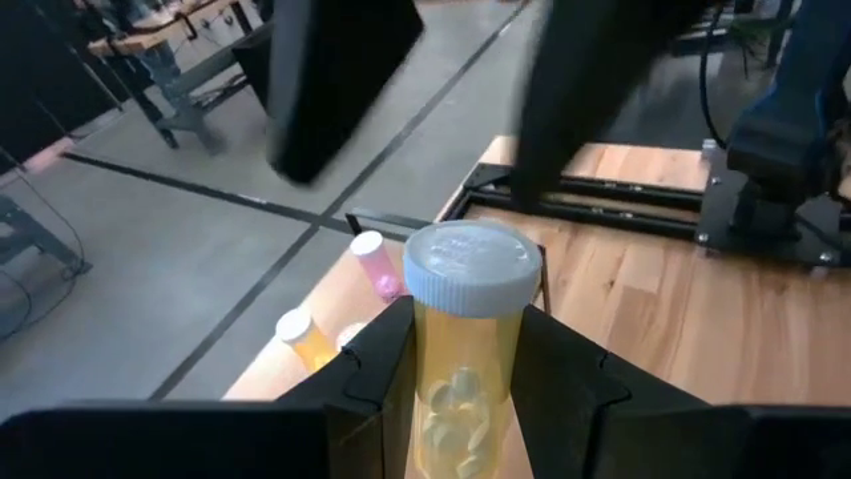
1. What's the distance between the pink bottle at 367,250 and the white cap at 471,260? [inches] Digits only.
10.2
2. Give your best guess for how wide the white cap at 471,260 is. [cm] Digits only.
2.7
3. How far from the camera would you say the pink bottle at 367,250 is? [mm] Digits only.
341
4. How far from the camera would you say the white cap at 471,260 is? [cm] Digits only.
8.8
